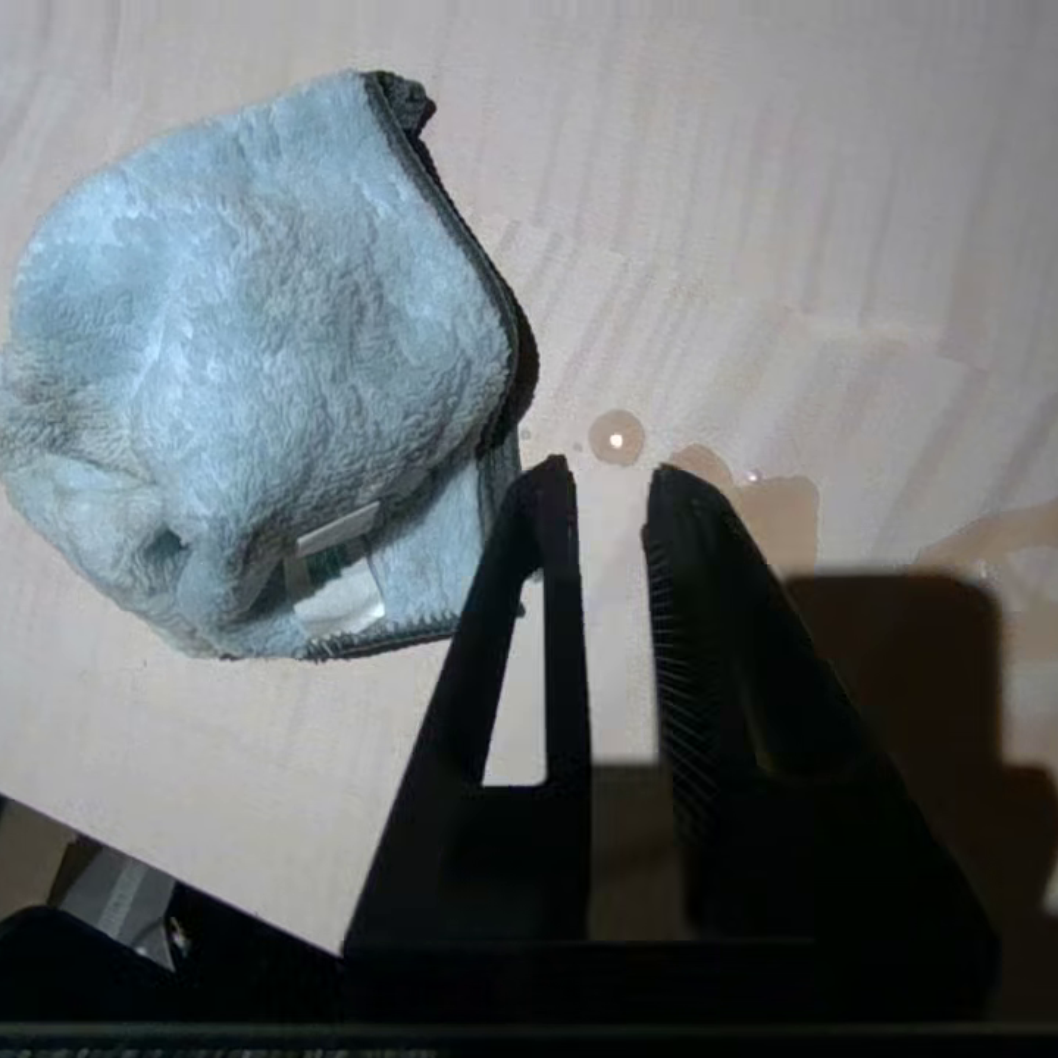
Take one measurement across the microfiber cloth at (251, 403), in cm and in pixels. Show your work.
Physical size ≈ 13.4 cm
Endpoints: (7, 491), (515, 310)
Size in pixels = √((515 - 7)² + (491 - 310)²) = 539 px
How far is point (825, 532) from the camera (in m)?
0.242
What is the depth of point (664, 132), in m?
0.249
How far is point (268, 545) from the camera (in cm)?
20.6
